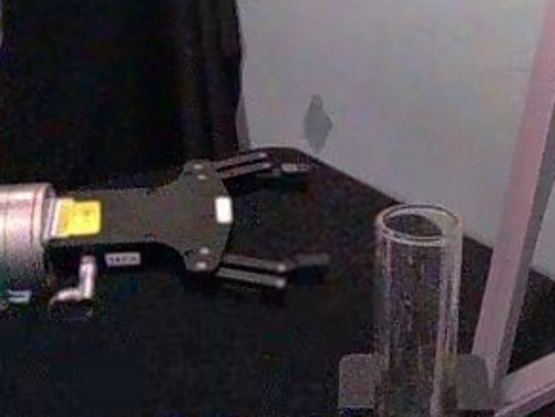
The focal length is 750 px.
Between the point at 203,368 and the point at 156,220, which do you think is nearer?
the point at 156,220

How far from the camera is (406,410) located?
0.464 feet

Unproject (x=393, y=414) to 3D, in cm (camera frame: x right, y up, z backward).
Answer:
(2.2, -3.8, -14.2)

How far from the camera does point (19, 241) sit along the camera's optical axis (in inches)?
16.07

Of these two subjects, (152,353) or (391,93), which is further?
(391,93)

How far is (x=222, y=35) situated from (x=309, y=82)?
0.621 feet

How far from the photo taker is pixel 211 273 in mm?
405

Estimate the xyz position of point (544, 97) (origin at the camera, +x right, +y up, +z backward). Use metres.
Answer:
(0.142, 0.059, -0.381)

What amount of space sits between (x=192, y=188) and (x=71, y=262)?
7.7 cm

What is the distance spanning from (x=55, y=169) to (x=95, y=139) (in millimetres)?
65

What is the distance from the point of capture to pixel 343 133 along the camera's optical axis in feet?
2.783

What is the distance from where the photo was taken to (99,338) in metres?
0.566

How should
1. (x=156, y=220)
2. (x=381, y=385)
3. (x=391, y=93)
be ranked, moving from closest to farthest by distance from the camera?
(x=381, y=385) → (x=156, y=220) → (x=391, y=93)

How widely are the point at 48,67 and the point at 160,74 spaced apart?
14.7 centimetres

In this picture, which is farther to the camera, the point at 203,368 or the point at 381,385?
the point at 203,368

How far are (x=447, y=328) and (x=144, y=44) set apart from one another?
0.963 m

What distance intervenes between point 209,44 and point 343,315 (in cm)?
55.8

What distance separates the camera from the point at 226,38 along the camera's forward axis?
1.017 meters

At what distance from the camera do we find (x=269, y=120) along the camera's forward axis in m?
1.010

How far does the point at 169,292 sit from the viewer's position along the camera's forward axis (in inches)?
24.44

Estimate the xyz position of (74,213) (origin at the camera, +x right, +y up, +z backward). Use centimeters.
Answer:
(-10.9, -0.2, -42.7)

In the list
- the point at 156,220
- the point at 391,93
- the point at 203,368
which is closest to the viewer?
the point at 156,220

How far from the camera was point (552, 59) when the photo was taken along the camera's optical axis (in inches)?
14.79
